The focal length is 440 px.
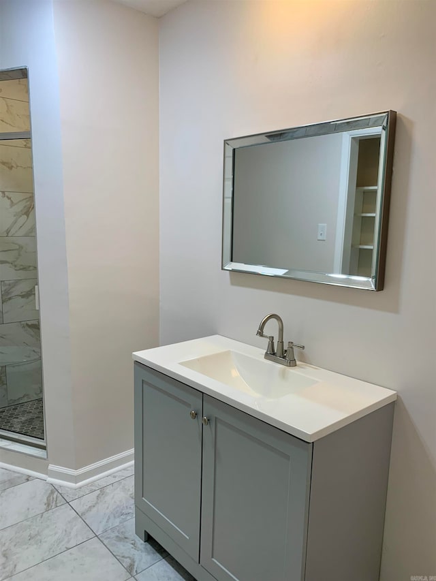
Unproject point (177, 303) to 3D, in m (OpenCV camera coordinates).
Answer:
(-0.23, 0.07, 2.55)

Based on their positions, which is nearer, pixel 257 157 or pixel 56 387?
pixel 257 157

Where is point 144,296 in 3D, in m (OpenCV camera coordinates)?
(-0.43, 0.04, 2.62)

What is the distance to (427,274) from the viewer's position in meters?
1.46

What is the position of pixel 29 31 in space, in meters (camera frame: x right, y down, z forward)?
(-0.93, -1.27, 2.17)

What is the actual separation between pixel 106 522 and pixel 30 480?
0.61m

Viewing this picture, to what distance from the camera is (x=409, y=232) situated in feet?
4.92

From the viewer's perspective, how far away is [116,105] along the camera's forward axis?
7.72 ft

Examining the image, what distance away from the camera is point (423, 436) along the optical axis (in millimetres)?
1523

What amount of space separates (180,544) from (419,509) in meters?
0.93

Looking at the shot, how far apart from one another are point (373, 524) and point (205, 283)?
4.35 ft

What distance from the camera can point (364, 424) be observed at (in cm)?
146

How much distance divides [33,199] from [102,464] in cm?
154

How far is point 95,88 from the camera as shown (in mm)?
2264

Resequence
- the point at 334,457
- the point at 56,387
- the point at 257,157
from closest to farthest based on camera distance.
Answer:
the point at 334,457
the point at 257,157
the point at 56,387

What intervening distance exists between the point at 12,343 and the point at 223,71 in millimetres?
2270

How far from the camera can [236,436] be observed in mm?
1521

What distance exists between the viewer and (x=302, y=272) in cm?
183

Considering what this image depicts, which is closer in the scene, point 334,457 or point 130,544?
point 334,457

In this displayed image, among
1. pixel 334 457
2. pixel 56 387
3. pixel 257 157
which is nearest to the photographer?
pixel 334 457

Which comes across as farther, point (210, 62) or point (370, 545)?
point (210, 62)

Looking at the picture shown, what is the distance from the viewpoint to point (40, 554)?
1943 millimetres

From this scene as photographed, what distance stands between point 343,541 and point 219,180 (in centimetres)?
161
